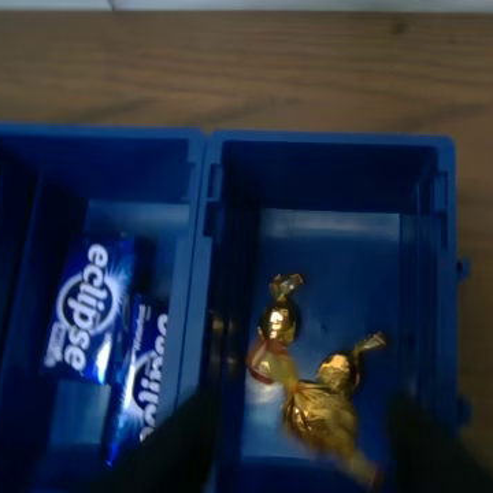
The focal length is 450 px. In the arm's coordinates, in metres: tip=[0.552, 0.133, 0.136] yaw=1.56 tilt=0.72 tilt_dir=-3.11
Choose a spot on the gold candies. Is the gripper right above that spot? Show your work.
Gold candies: at (323, 390)
Spot straight below the gripper: (318, 369)
Error right in the picture ≈ 0.003 m
Error up in the picture ≈ -0.011 m
Picture right, in the arm's axes = (cos(yaw), sin(yaw)) = (cos(1.56), sin(1.56)) = (0.011, 1.000)
Picture up, in the arm's axes = (-sin(yaw), cos(yaw)) = (-1.000, 0.011)
Move = error right * picture right + error up * picture up = 0.003 * (0.011, 1.000) + (-0.011) * (-1.000, 0.011) = (0.011, 0.003) m
Target = tip + move = (0.552, 0.133) + (0.011, 0.003) = (0.563, 0.136) m
Length of the move = sqrt(0.011^2 + 0.003^2) = 0.011 m
Lined up (within 0.02 m)? 0.011 < 0.02, so yes
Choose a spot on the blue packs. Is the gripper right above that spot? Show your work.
Blue packs: at (91, 322)
Spot straight below the gripper: (318, 369)
Error right in the picture ≈ -0.113 m
Error up in the picture ≈ 0.020 m
Picture right, in the arm's axes = (cos(yaw), sin(yaw)) = (cos(1.56), sin(1.56)) = (0.011, 1.000)
Picture up, in the arm's axes = (-sin(yaw), cos(yaw)) = (-1.000, 0.011)
Move = error right * picture right + error up * picture up = -0.113 * (0.011, 1.000) + 0.020 * (-1.000, 0.011) = (-0.021, -0.113) m
Target = tip + move = (0.552, 0.133) + (-0.021, -0.113) = (0.531, 0.020) m
Length of the move = sqrt((-0.021)^2 + (-0.113)^2) = 0.115 m
Lined up (within 0.02 m)? 0.115 >= 0.02, so no
